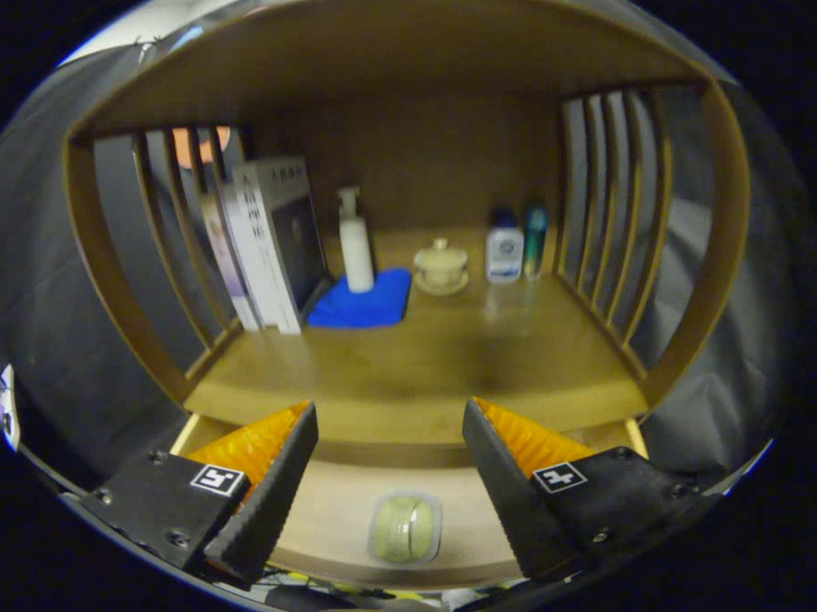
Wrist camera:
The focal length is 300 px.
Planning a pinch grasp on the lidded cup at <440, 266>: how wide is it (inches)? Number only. 3.4
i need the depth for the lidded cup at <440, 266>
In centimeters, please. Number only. 44.0
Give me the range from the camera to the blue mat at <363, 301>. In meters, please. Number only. 0.457
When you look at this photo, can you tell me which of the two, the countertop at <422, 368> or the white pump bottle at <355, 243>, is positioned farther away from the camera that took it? white pump bottle
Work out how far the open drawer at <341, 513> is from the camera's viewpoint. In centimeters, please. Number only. 25.9
